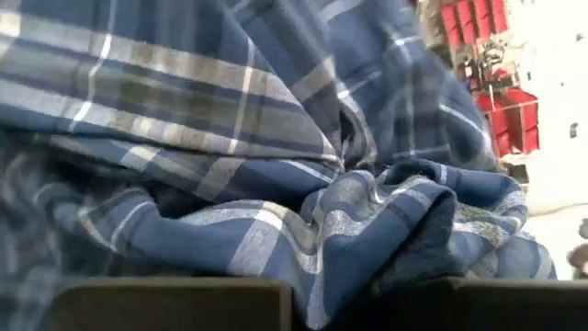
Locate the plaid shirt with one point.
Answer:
(335, 267)

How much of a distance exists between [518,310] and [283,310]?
29 millimetres

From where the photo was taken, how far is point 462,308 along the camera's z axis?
3.6cm

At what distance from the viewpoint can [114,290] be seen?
0.034 metres

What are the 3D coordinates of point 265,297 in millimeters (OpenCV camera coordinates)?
(-4, 15, 35)

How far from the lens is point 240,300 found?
35 mm

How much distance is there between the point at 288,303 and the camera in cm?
3.7

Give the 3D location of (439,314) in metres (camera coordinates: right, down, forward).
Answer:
(0.019, 0.019, 0.039)

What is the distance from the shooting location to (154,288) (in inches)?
1.36

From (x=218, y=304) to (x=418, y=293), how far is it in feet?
0.099

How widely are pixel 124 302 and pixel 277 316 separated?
0.060ft

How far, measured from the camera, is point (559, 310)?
0.118ft

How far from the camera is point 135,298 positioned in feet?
0.114

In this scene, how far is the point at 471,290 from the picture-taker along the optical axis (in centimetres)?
3.5
